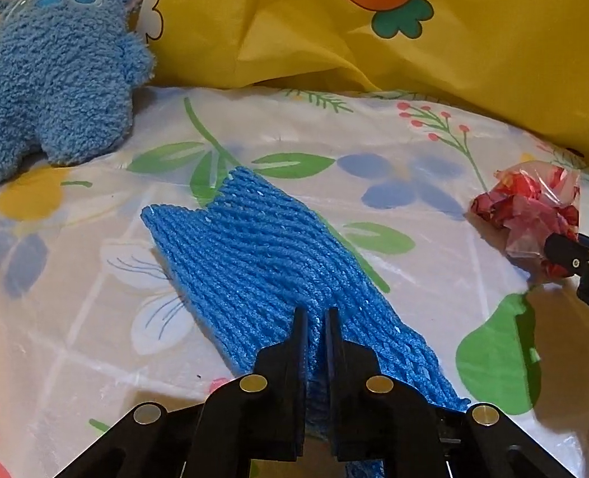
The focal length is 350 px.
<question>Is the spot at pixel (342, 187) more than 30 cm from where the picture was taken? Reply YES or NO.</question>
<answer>NO</answer>
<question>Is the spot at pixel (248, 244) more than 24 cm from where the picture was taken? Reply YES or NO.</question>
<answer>NO</answer>
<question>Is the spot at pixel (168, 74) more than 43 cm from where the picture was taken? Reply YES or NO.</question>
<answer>NO</answer>
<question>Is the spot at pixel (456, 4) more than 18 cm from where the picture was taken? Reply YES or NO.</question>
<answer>YES</answer>
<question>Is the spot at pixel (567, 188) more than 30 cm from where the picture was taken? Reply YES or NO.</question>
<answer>NO</answer>
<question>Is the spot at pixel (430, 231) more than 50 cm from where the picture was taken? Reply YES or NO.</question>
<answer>NO</answer>
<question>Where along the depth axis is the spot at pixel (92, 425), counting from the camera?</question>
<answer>From the lens, the spot at pixel (92, 425) is about 10.9 cm away.</answer>
